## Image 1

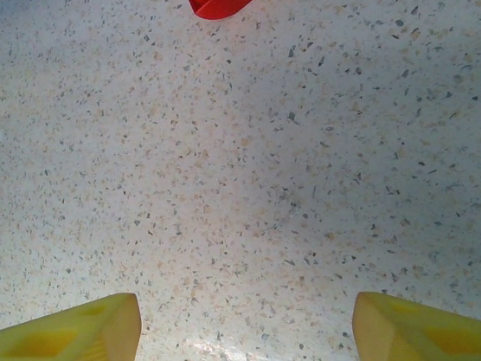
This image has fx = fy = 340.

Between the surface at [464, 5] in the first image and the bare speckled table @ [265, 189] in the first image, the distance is 11.0 centimeters.
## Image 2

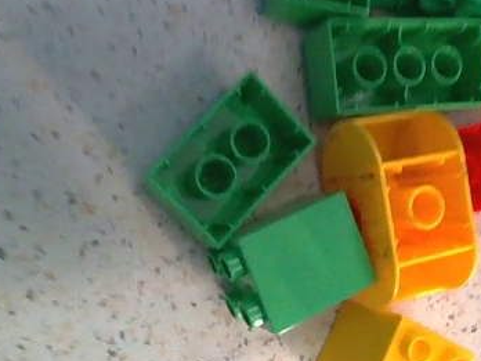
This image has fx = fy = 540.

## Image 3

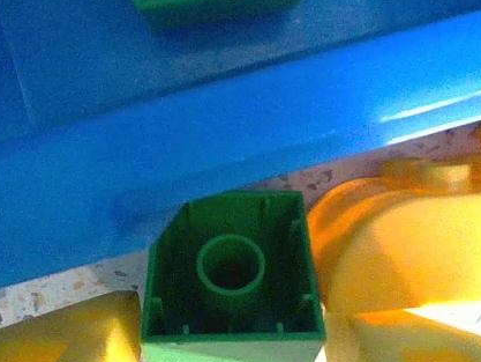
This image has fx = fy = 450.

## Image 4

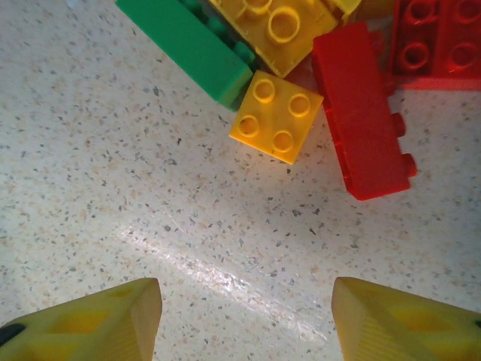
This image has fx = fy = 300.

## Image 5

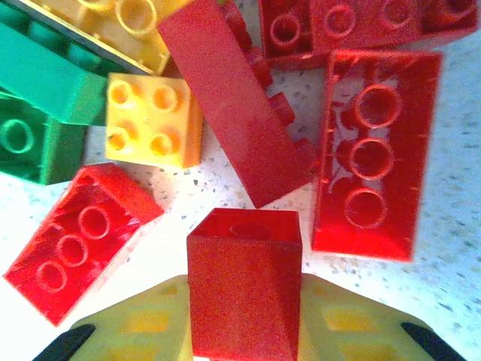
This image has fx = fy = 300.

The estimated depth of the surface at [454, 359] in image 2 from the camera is 16.4 centimeters.
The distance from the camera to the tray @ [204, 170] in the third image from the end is 4.8 centimeters.
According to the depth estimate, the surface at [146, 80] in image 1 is 20.7 centimeters from the camera.
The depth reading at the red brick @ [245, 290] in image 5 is 7.8 centimeters.
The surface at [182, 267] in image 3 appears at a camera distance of 10.2 centimeters.
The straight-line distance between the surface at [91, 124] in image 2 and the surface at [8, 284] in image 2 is 5.7 centimeters.
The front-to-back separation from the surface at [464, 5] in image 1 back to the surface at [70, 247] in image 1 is 9.8 centimeters.
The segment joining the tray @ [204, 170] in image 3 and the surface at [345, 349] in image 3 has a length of 4.8 centimeters.
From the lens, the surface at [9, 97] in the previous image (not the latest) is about 17.8 centimeters away.
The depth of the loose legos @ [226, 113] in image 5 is 8.7 centimeters.
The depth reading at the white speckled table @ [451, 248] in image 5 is 11.2 centimeters.
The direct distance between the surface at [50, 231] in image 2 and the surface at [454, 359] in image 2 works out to 13.4 centimeters.
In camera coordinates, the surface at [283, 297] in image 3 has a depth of 10.3 centimeters.
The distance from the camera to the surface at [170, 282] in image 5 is 8.4 centimeters.
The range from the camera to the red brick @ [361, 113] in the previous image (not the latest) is 10.7 centimeters.
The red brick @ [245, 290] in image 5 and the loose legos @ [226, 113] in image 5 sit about 5.0 centimeters from each other.
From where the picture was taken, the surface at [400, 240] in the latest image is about 9.5 centimeters away.
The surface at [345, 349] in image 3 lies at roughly 7.9 centimeters from the camera.
